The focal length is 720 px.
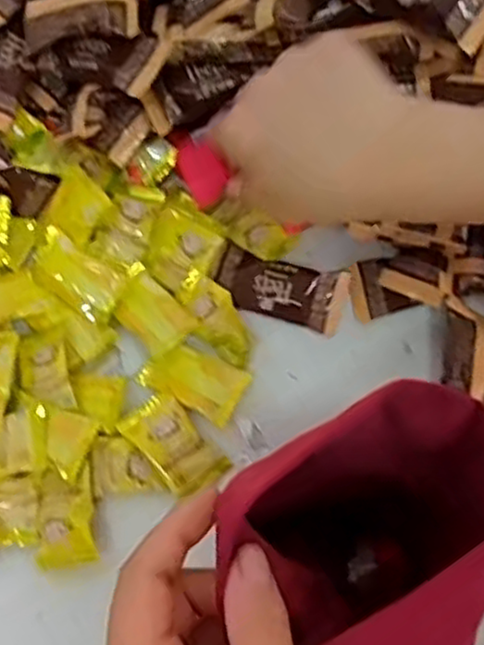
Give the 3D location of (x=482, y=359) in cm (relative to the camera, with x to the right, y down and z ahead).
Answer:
(13.2, 2.0, 38.9)

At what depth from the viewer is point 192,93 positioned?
40.8cm

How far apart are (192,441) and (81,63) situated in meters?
0.22

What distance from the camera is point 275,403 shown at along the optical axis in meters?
0.40

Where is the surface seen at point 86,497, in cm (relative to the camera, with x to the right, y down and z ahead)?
(-7.9, 8.9, 37.0)

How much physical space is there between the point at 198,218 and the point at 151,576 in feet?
0.73

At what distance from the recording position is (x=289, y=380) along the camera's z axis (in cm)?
40.2

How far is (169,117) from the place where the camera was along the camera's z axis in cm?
41.1

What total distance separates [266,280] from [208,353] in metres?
0.05

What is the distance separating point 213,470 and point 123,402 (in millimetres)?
61

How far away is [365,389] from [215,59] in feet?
0.66

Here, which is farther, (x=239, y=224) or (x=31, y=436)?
(x=239, y=224)

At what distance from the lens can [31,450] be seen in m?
0.37

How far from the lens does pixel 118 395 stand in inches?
15.55

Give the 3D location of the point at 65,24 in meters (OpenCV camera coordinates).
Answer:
(-0.094, -0.159, 0.393)

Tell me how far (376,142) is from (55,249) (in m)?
0.19

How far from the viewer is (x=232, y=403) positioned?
39.5 cm

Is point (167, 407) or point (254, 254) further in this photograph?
point (254, 254)

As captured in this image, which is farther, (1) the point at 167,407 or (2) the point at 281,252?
(2) the point at 281,252

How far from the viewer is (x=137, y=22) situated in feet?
1.29

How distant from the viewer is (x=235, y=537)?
24.1 centimetres
